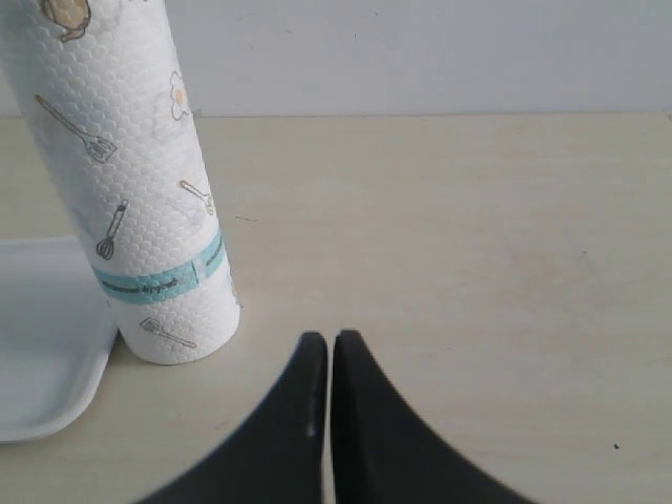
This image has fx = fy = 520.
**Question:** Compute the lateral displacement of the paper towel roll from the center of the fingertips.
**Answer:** left: 4.0 inches

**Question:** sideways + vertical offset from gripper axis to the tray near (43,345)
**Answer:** left: 7.8 inches, down: 5.1 inches

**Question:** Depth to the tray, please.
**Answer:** roughly 14.2 inches

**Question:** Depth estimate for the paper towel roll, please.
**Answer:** roughly 10.7 inches

